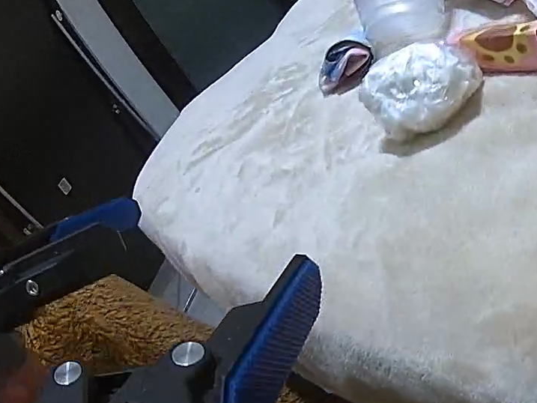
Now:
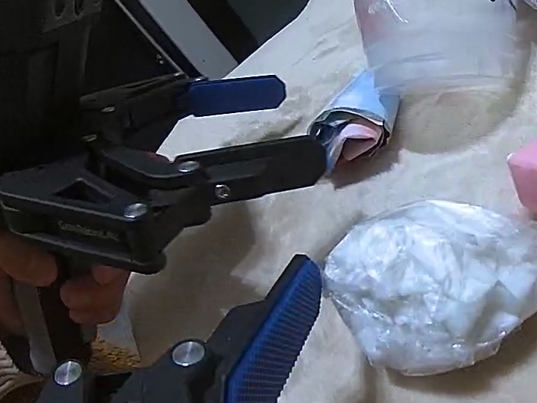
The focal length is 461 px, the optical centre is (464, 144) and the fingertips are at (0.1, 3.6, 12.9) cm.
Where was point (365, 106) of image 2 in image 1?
[359, 40]
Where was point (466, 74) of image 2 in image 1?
[418, 22]
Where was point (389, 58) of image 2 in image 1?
[374, 7]
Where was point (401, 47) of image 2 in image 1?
[383, 0]
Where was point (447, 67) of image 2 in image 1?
[407, 13]
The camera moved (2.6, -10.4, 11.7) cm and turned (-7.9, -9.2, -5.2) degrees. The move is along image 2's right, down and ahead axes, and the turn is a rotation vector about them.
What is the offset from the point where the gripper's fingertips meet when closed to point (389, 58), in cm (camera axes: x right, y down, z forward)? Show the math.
In image 1: (374, 7)
Lens distortion: too large to triangulate
Depth ≈ 16.9 cm
Right of the camera = (x - centre x) * depth / focal length = (389 - 464) * 16.9 / 461 = -2.7 cm
Down from the camera = (y - centre y) * depth / focal length = (58 - 144) * 16.9 / 461 = -3.2 cm
From the fingertips = (right, down, depth) - fingertips = (-2.7, -3.2, 16.9) - (0.1, 3.6, 12.9) = (-2.8, -6.8, 4.0) cm
Between the fingers? no
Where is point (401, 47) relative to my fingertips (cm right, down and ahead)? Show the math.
In image 1: (383, 0)
Lens distortion: too large to triangulate
Depth ≈ 16.5 cm
Right of the camera = (x - centre x) * depth / focal length = (401 - 464) * 16.5 / 461 = -2.3 cm
Down from the camera = (y - centre y) * depth / focal length = (47 - 144) * 16.5 / 461 = -3.5 cm
From the fingertips = (right, down, depth) - fingertips = (-2.3, -3.5, 16.5) - (0.1, 3.6, 12.9) = (-2.4, -7.1, 3.6) cm
Between the fingers? no
